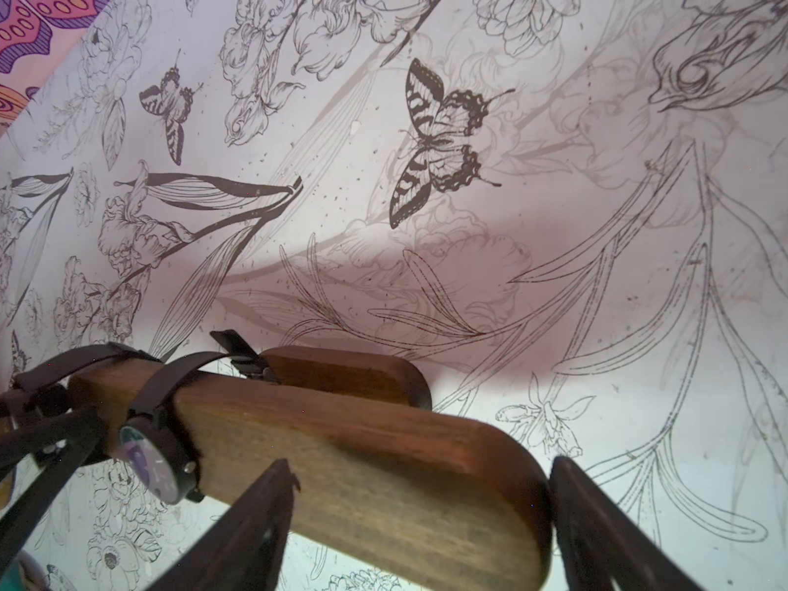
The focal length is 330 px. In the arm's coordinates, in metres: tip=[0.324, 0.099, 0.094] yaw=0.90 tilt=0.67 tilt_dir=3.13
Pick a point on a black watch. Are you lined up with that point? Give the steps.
Black watch: pixel (157, 446)
Where the gripper would land if lowered straight down: (421, 479)
Gap right in the image ≈ -0.114 m
Gap up in the image ≈ -0.008 m, after correcting for the viewing angle (in raw pixels, the point is above the landing spot)
Image right, in the arm's axes = (cos(yaw), sin(yaw)) = (cos(0.90), sin(0.90)) = (0.622, 0.783)
Image up, in the arm's axes = (-sin(yaw), cos(yaw)) = (-0.783, 0.622)
Move = gap right * image right + gap up * image up = -0.114 * (0.622, 0.783) + (-0.008) * (-0.783, 0.622) = (-0.065, -0.094) m
New position = tip + move = (0.324, 0.099) + (-0.065, -0.094) = (0.259, 0.005) m
Length of the move = sqrt((-0.065)^2 + (-0.094)^2) = 0.114 m
Lined up (within 0.02 m)? 0.114 >= 0.02, so no
